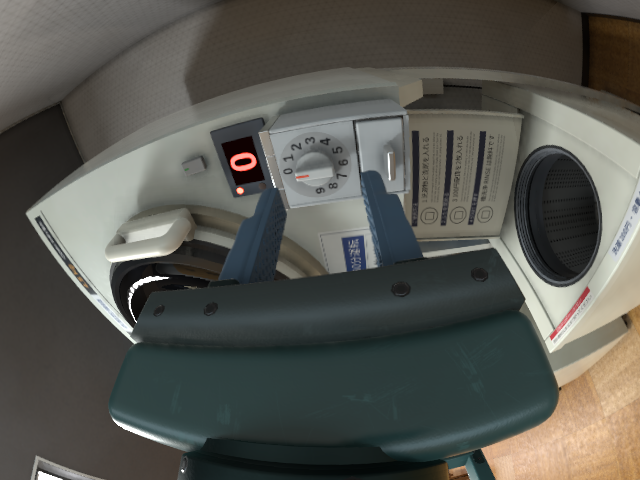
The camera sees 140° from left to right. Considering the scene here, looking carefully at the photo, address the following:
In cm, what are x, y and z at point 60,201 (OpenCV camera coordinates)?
(-43.0, -6.4, 27.9)

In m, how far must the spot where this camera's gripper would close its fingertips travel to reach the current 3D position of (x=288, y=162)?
0.063

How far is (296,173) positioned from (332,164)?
0.027 m

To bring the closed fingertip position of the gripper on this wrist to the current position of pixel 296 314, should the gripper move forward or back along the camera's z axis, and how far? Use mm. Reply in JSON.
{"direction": "back", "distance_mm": 90}

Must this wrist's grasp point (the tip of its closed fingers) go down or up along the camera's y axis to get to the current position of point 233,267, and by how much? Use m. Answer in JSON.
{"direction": "down", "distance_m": 0.037}

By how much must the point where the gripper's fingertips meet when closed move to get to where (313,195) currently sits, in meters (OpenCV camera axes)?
(-0.007, -0.010, 0.065)

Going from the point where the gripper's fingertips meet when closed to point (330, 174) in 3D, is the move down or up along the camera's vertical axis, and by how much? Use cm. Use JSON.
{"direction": "up", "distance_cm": 2.1}

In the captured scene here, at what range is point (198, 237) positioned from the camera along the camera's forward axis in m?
0.274

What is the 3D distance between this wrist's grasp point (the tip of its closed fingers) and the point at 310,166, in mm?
49

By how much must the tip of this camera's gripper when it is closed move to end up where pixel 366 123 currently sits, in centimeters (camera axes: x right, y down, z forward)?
(3.2, -5.7, 2.3)

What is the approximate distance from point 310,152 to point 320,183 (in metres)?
0.027

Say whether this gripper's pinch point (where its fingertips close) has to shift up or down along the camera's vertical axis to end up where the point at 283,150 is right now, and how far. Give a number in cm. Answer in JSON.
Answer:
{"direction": "up", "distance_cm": 4.1}

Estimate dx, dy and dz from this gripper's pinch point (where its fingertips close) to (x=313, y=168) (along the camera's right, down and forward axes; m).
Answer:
(-0.006, -0.025, 0.035)

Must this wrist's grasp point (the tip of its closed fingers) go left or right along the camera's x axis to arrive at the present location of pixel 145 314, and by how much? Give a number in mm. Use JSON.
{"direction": "left", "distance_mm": 57}

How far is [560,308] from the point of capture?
411 millimetres

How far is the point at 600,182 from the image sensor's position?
0.879ft

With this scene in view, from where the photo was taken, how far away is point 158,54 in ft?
2.293

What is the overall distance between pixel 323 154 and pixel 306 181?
2.6 cm

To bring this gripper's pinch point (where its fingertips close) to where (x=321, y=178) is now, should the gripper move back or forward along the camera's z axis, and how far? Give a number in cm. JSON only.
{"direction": "forward", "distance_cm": 4.8}

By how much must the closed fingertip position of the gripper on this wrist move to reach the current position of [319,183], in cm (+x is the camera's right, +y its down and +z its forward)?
(-0.2, -1.7, 5.1)
